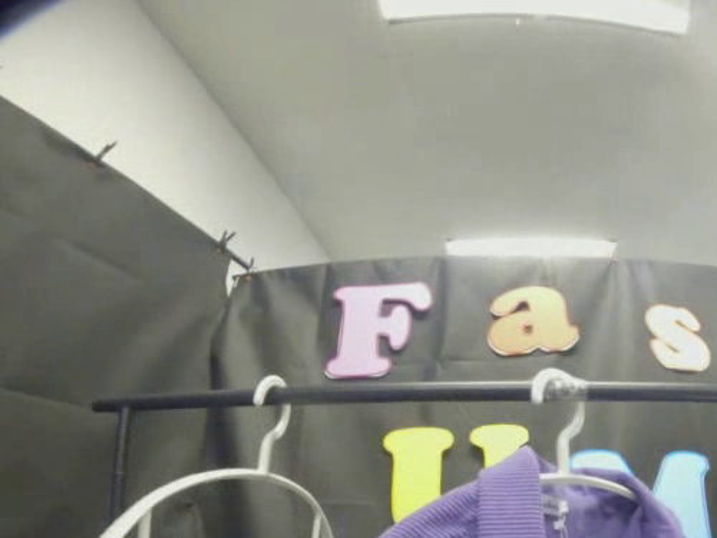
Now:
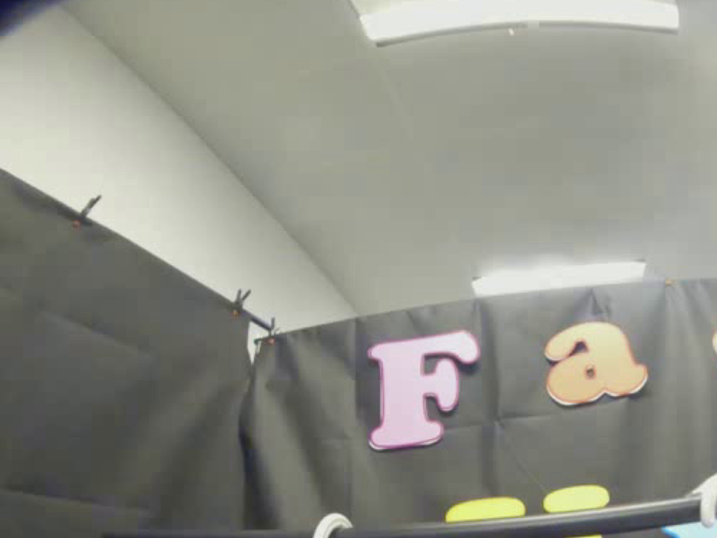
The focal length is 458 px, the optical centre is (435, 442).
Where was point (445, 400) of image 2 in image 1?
[395, 341]
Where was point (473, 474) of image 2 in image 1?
[412, 406]
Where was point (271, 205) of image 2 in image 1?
[265, 155]
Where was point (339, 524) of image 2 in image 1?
[276, 384]
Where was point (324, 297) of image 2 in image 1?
[305, 247]
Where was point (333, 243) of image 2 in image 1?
[318, 195]
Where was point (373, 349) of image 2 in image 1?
[338, 291]
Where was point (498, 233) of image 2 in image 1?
[477, 201]
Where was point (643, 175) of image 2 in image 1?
[624, 162]
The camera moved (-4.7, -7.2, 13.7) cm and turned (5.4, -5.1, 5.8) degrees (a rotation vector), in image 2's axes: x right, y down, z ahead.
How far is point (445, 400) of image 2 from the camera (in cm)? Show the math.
Match in image 1: (395, 341)
Lens distortion: too large to triangulate
Estimated depth ~ 110.3 cm
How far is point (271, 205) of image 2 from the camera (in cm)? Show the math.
Match in image 1: (265, 155)
Lens distortion: too large to triangulate
Estimated depth ~ 215.3 cm
